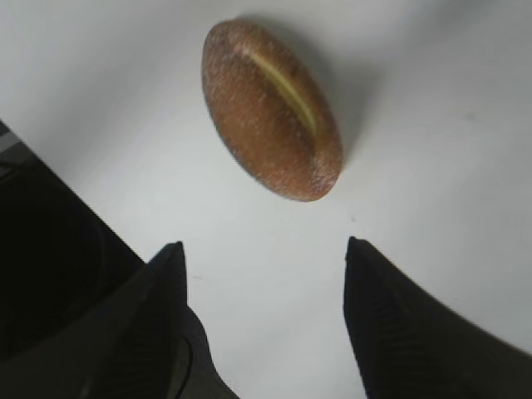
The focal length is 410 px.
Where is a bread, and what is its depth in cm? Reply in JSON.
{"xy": [270, 109], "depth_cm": 20.7}
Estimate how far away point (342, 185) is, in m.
0.28
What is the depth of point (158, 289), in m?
0.09
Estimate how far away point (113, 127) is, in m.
0.29
